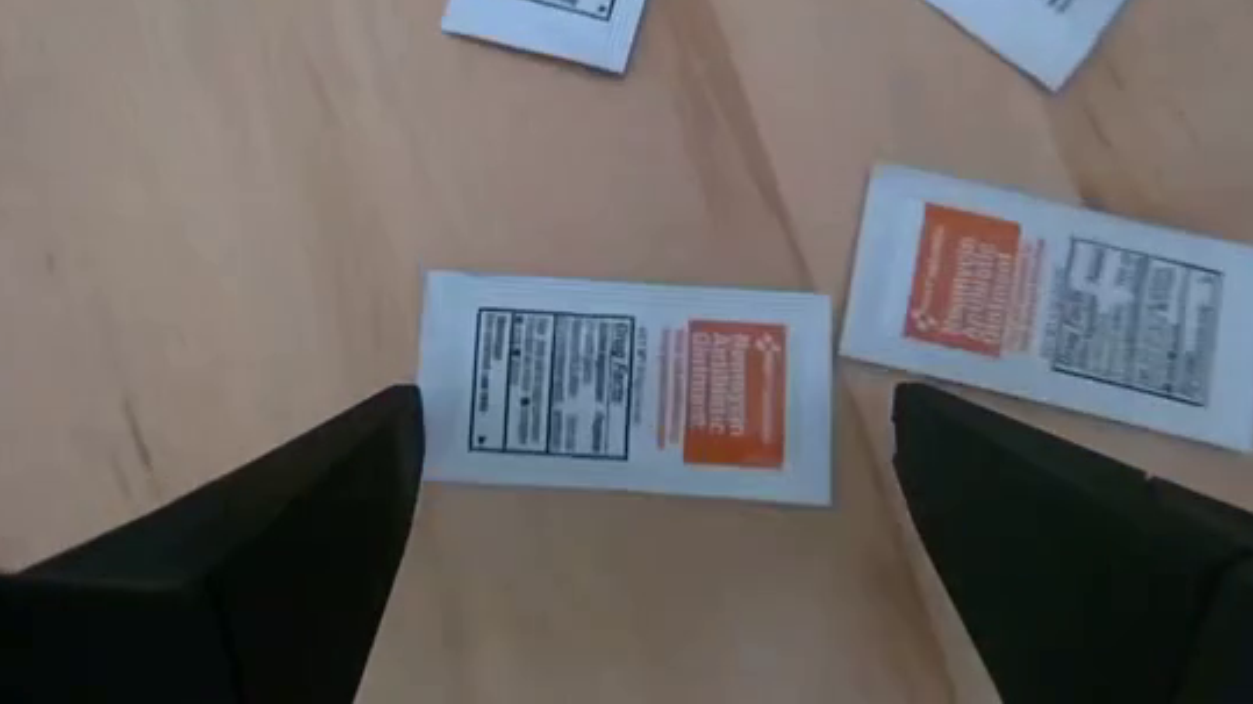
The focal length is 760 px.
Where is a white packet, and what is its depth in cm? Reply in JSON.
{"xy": [607, 386], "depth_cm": 11.5}
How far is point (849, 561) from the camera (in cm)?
11.2
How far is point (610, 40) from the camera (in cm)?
12.2
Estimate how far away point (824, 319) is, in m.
0.116
